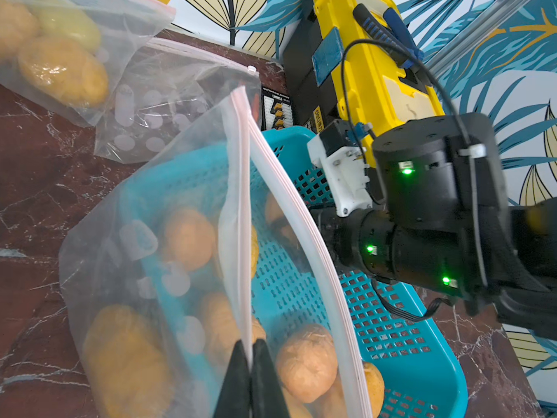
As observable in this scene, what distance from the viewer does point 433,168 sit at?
184 millimetres

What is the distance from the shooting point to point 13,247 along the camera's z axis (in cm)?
24.4

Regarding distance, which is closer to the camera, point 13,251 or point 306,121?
point 13,251

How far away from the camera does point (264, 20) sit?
1.744ft

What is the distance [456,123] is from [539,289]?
0.329 ft

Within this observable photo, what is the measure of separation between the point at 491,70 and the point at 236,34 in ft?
1.929

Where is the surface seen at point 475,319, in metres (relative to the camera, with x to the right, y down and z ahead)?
(0.373, 0.196, 0.588)

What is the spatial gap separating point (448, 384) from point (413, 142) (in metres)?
0.288

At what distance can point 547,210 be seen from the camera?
0.186 m

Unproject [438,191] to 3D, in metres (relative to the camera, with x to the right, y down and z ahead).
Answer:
(0.101, -0.011, 0.189)

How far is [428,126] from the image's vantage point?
0.654ft

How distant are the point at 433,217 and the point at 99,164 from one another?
346mm

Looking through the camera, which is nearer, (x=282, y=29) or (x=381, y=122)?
(x=381, y=122)

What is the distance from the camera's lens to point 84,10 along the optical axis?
1.051 ft

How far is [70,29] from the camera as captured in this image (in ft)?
0.991

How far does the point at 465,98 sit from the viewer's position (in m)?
0.721

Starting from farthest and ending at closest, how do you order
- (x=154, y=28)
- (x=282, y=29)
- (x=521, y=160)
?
(x=521, y=160)
(x=282, y=29)
(x=154, y=28)
